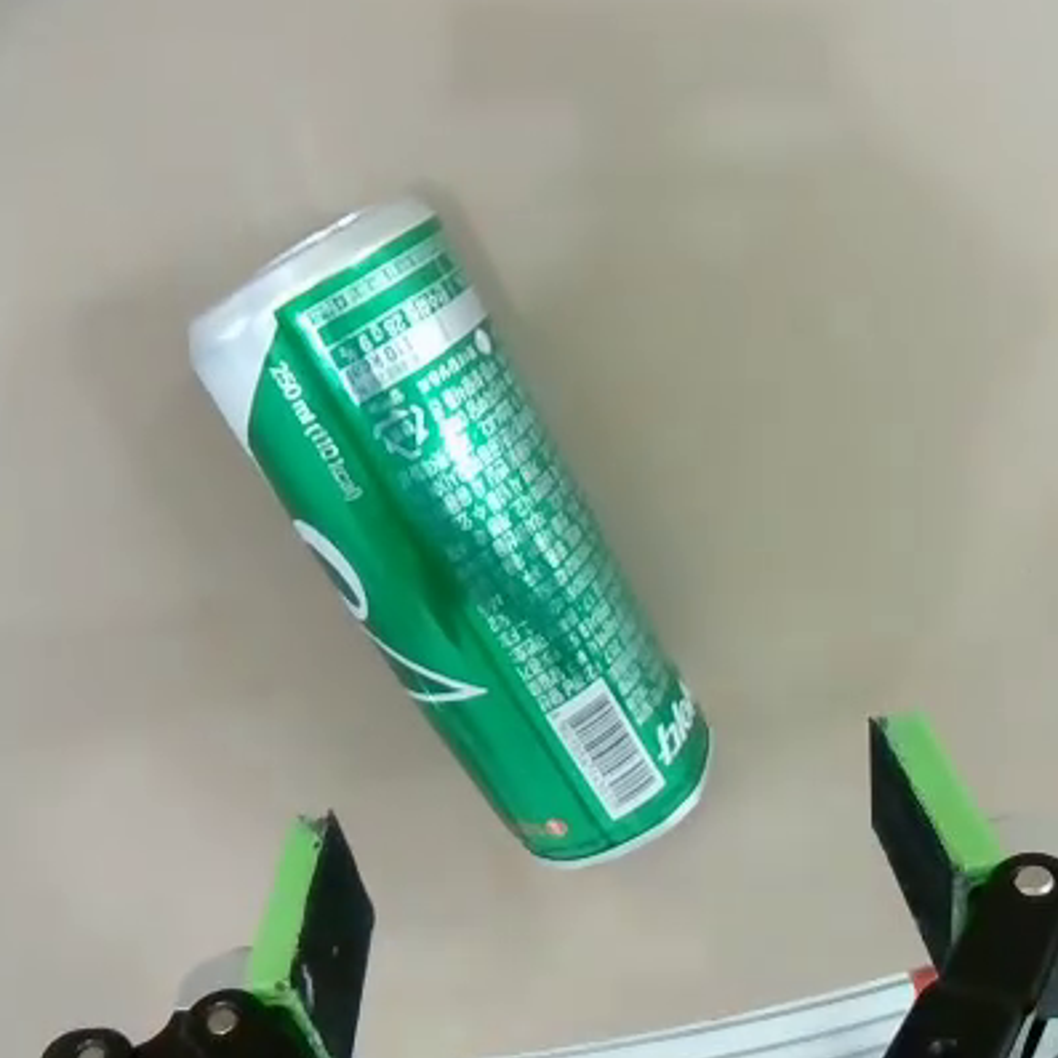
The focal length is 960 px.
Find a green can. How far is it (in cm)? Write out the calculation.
Location: (454, 550)
Endpoints: (348, 608), (576, 486)
Size in pixels = √((576 − 348)² + (608 − 486)²) = 259 px
Real size ≈ 4.9 cm
Depth = focal length × real size / size in pixels = 960 × 4.9 / 259 = 18.2 cm
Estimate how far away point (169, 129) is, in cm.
18.1
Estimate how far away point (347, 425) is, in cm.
16.1
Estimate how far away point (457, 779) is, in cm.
24.8
